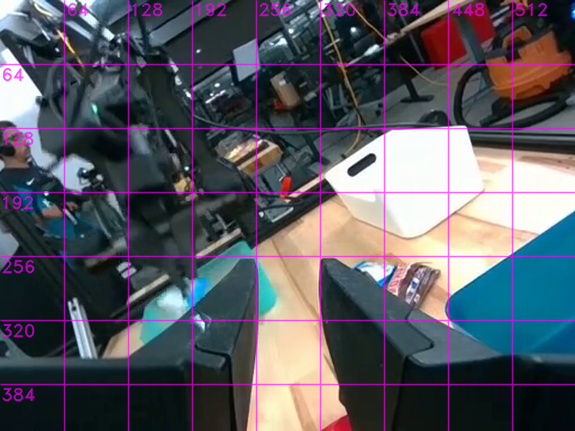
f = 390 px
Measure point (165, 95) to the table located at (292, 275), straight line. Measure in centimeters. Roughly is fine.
36 cm or so.
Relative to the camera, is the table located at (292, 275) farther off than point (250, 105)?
Nope
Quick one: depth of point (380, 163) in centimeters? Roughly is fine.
Looks like 65 cm.
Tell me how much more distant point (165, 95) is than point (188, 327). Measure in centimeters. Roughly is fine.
Around 57 cm deeper.
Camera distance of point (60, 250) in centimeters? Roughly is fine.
About 72 cm from the camera.
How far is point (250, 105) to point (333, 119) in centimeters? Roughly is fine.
Roughly 96 cm in a straight line.
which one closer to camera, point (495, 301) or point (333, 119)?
The nearer one is point (495, 301).
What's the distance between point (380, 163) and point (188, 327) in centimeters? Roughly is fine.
Just about 61 cm.
